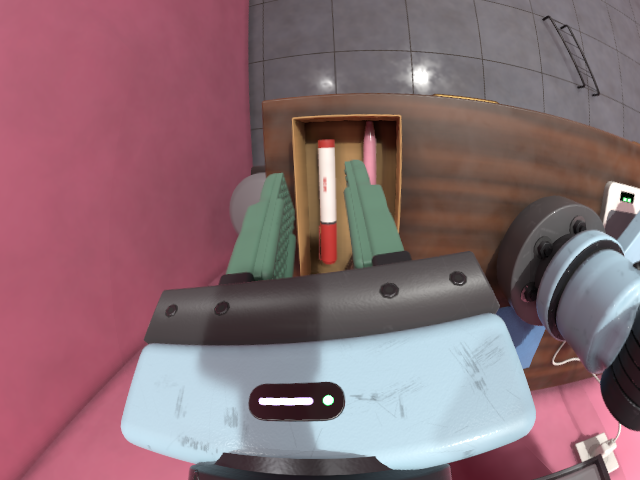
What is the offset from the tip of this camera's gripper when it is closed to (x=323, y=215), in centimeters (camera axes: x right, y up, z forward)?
(0.5, -0.4, 13.1)

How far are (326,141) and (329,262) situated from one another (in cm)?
13.1

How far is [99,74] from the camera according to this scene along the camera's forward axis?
336 mm

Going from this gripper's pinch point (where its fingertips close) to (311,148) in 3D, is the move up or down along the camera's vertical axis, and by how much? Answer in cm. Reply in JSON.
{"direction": "up", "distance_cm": 6.9}

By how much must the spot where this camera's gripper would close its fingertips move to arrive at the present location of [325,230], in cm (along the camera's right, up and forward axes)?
(0.7, -2.0, 13.5)

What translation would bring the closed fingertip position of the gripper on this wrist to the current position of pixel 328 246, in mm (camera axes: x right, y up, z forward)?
(10, -37, 141)

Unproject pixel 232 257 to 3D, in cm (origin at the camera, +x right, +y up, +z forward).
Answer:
(-3.3, -0.7, 9.7)

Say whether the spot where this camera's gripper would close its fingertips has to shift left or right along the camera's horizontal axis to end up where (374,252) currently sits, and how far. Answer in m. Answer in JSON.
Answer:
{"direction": "right", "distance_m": 0.019}

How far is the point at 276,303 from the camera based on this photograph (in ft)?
0.21

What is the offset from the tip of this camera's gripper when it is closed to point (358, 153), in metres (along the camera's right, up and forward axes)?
(0.042, 0.061, 0.120)

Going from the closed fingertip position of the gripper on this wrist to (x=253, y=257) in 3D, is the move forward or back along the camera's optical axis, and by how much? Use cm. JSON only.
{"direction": "back", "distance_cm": 5.7}

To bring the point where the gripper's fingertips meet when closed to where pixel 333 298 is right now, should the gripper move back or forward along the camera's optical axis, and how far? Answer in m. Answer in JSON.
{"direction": "back", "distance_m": 0.088}

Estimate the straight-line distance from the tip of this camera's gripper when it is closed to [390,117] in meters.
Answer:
0.13

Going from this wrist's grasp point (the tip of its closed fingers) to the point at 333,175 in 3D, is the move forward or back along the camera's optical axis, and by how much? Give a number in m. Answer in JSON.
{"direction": "forward", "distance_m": 0.118}

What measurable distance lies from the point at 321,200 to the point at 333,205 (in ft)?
0.04

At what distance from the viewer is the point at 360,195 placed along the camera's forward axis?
0.362 feet

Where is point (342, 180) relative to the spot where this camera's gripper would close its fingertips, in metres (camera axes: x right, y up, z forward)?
(0.025, 0.034, 0.133)

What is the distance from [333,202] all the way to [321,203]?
1.3cm

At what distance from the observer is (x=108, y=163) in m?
0.42

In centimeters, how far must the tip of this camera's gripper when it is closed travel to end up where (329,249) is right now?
14.8
